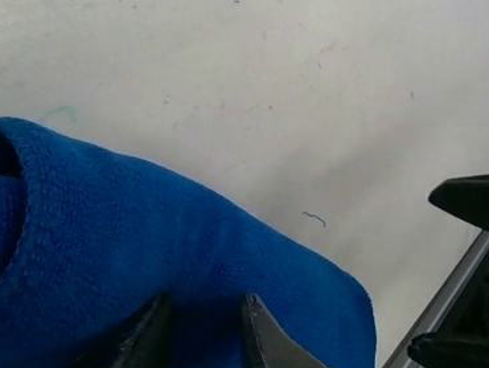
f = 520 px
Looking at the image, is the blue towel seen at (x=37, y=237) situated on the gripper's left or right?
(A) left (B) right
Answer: A
